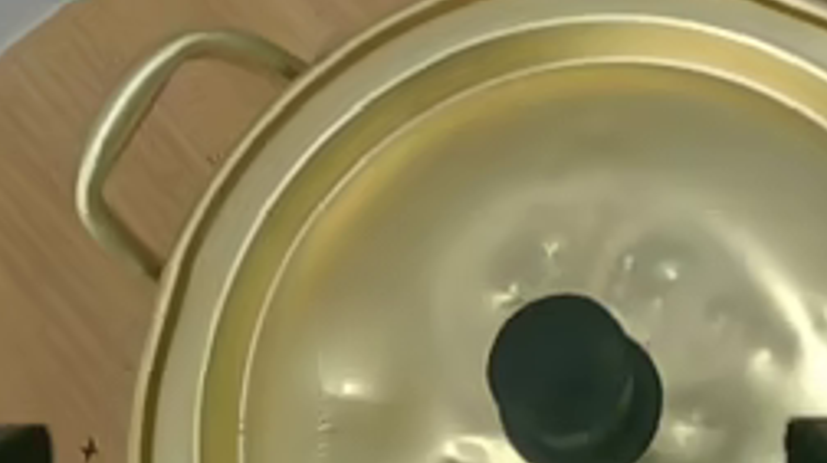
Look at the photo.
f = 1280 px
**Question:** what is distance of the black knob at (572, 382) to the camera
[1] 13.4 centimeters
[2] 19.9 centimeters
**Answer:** 2

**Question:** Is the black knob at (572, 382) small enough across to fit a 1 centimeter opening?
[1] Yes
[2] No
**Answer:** 2

